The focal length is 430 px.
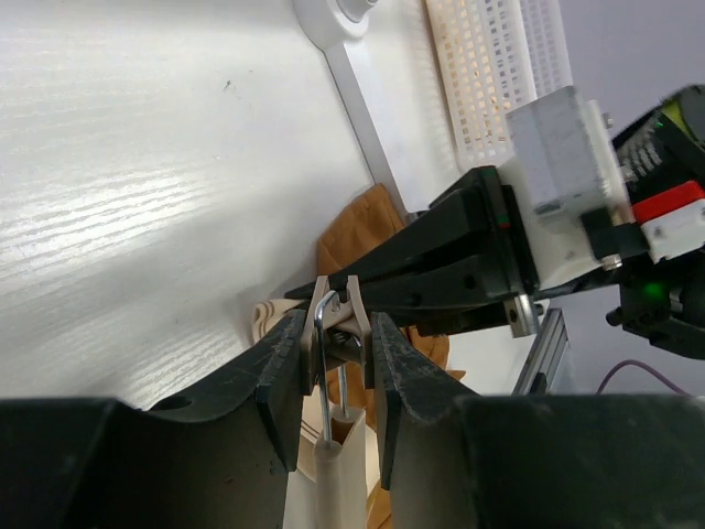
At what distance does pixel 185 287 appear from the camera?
0.213 m

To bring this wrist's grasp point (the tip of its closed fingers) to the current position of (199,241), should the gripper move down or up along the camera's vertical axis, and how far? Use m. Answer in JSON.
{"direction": "up", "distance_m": 0.031}

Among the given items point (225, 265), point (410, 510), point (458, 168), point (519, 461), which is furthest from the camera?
point (458, 168)

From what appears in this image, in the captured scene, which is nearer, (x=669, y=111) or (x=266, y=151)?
(x=669, y=111)

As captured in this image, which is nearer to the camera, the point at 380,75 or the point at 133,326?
the point at 133,326

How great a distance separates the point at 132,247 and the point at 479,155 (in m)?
0.394

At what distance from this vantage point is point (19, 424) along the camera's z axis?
33 millimetres

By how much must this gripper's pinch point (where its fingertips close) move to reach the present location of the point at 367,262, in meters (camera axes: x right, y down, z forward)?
(0.012, -0.020, 0.076)

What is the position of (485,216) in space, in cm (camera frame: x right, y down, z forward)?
(5.7, -2.4, 18.8)

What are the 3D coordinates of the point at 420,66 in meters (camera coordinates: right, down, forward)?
(0.069, -0.218, 0.459)

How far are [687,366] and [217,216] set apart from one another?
0.839 meters

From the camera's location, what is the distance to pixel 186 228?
0.714 ft

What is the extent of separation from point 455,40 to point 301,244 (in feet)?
1.082

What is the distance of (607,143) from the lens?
134 mm

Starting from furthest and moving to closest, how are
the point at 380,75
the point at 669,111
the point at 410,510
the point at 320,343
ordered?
1. the point at 380,75
2. the point at 669,111
3. the point at 320,343
4. the point at 410,510

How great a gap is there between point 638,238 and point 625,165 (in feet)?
0.206

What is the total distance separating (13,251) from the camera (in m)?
0.159

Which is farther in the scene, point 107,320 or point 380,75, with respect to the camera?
point 380,75

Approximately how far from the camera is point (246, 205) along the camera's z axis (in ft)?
0.820

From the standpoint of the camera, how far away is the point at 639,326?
0.822ft

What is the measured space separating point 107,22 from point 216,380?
196 millimetres

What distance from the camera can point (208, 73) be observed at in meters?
0.239

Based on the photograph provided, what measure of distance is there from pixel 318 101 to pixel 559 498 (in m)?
0.320

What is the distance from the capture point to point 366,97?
33.1cm

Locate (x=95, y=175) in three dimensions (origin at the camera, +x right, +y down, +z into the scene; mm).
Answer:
(-113, -41, 185)

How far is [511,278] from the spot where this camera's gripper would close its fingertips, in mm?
81

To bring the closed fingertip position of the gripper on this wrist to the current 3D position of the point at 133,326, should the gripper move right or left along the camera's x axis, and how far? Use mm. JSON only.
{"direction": "left", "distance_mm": 93}
